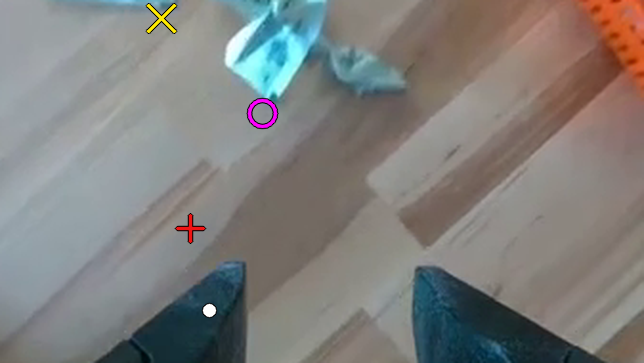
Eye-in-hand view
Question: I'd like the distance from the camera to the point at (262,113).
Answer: 28.6 centimeters.

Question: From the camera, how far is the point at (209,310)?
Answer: 8.5 centimeters.

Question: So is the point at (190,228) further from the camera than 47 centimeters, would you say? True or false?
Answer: False.

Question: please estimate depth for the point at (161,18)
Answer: 28.4 centimeters.

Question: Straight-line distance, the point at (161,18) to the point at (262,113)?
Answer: 6.5 centimeters.

